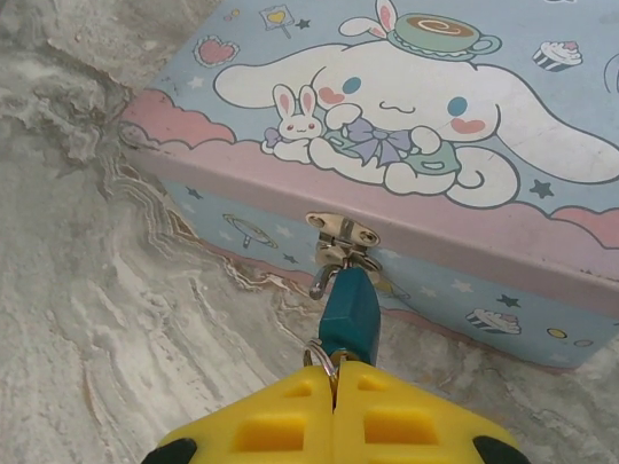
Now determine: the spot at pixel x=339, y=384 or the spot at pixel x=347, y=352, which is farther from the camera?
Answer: the spot at pixel x=347, y=352
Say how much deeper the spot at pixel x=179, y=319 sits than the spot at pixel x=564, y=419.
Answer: about 43 mm
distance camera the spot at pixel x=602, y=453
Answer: about 143 mm
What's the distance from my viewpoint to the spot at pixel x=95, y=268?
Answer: about 213 mm
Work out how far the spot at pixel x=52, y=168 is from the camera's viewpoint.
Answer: about 253 mm
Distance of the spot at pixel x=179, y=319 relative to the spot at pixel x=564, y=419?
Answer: about 151 mm
